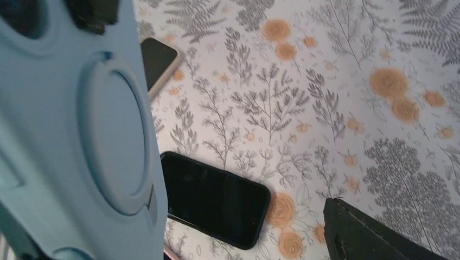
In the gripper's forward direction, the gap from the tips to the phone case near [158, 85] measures 264 millimetres.
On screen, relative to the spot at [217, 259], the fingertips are higher.
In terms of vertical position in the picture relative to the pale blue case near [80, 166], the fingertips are further down.
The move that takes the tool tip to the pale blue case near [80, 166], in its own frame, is 36 millimetres to the left, 42 millimetres up and 28 millimetres back.
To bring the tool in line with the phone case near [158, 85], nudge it left.
